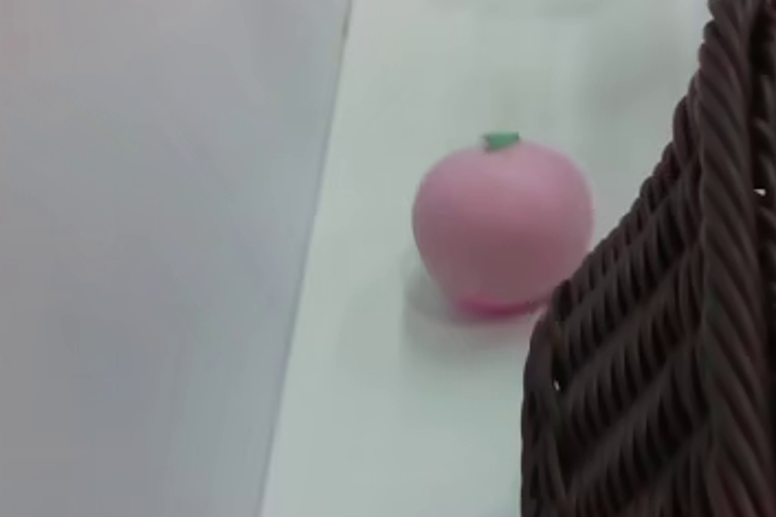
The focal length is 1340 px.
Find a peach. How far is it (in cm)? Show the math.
Location: (500, 229)
Opposite edges: (425, 267), (588, 185)
Size in the image = sqrt((588 - 425)**2 + (267 - 185)**2) = 182 px
Physical size ~ 6.4 cm
Depth = focal length * physical size / size in the image = 1340 * 6.4 / 182 = 47.1 cm
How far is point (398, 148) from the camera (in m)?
0.573
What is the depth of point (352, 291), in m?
0.522
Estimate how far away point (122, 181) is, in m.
0.390
